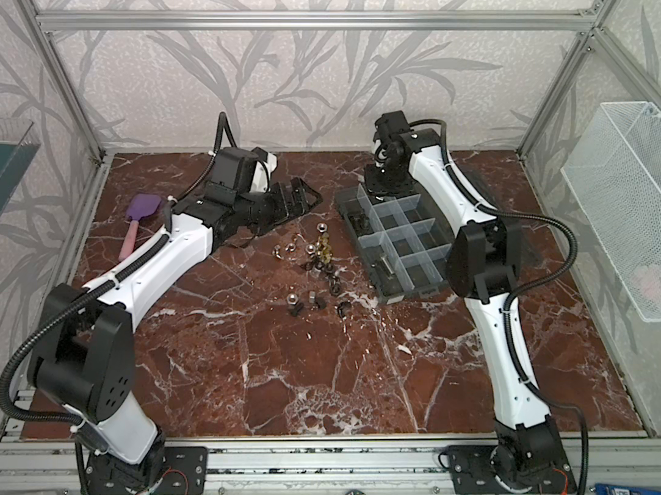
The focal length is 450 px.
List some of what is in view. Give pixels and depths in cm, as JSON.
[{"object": "aluminium base rail", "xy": [210, 487], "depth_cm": 74.3}, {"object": "brass wing nut", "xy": [326, 252], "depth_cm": 102.4}]
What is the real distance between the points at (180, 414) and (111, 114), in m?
0.764
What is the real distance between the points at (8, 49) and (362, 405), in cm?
98.0
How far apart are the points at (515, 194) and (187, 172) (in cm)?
85.6
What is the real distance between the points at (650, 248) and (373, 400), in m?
0.574
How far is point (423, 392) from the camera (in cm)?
84.2
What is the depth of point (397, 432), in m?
0.796
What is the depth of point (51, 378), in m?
0.469
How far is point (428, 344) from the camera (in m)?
0.897
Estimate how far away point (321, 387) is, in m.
0.844
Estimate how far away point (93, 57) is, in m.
1.053
